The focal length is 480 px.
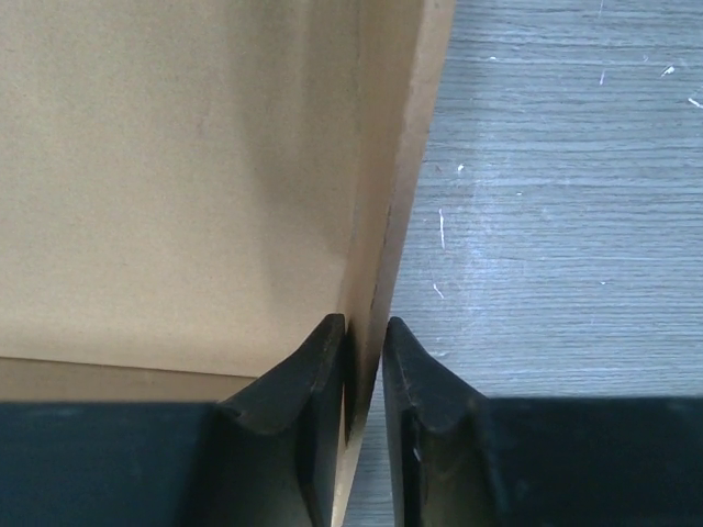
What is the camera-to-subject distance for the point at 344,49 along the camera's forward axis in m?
0.162

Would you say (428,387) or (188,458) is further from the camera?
(428,387)

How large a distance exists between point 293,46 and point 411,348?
0.368 feet

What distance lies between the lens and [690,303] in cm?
20.4

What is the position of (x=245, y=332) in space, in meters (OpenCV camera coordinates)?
(-0.043, 0.028, 0.197)

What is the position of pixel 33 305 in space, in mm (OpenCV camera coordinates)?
(-126, 17, 192)

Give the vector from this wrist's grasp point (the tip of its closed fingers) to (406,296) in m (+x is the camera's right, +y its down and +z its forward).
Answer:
(0.020, -0.006, 0.051)

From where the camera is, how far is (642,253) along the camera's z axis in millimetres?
197

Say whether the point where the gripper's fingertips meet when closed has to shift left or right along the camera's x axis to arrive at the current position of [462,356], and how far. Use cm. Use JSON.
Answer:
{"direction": "right", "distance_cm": 4.6}

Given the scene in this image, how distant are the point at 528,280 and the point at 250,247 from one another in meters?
0.116

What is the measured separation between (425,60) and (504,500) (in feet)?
0.242

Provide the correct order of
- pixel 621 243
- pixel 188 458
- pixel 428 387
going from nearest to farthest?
pixel 188 458 < pixel 428 387 < pixel 621 243

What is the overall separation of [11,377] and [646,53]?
0.281m

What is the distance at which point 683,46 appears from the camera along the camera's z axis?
17.4 centimetres

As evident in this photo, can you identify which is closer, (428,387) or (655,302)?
(428,387)

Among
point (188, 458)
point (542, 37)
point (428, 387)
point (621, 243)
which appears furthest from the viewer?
point (621, 243)

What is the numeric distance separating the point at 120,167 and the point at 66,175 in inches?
0.78

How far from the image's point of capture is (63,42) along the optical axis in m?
0.161

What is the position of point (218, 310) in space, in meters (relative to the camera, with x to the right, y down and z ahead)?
(-0.054, 0.019, 0.194)

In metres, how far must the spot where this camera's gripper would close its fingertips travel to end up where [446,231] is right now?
0.065

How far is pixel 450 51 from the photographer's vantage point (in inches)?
6.82

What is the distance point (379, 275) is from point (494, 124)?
0.107 metres

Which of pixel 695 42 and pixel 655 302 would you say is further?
pixel 655 302

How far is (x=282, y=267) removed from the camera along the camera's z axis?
0.188 metres

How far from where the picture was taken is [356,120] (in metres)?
0.169

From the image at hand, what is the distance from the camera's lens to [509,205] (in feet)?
0.623

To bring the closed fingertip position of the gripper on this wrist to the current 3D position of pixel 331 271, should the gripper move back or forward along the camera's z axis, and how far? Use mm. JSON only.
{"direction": "forward", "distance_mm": 40}
